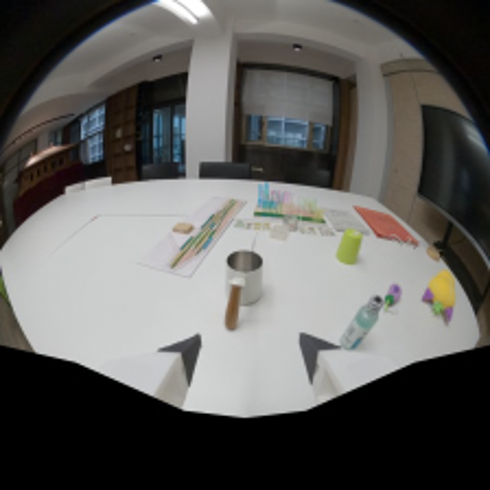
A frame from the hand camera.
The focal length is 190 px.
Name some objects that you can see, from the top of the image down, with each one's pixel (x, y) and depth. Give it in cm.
1. black chair: [206, 169], 168.0 cm
2. black chair: [167, 169], 187.1 cm
3. black chair: [300, 176], 175.4 cm
4. white paper sheet: [342, 219], 79.7 cm
5. red folder: [381, 224], 78.0 cm
6. beige sponge: [184, 228], 62.8 cm
7. green cup: [348, 250], 49.5 cm
8. white paper sheet: [165, 252], 52.8 cm
9. purple toy: [394, 292], 36.1 cm
10. teal bottle: [366, 316], 24.0 cm

